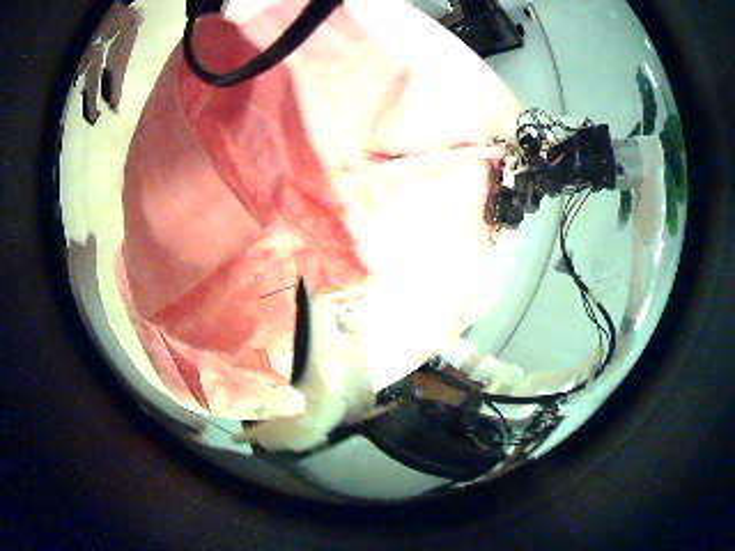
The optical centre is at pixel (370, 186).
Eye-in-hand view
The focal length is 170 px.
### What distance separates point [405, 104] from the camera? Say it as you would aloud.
Seven inches.

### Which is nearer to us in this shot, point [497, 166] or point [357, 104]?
Point [357, 104].

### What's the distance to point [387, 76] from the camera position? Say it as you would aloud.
Six inches.

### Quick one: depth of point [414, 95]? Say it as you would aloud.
Seven inches.

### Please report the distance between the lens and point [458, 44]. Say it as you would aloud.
Nine inches.

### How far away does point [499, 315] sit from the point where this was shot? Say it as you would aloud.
Thirty-four inches.

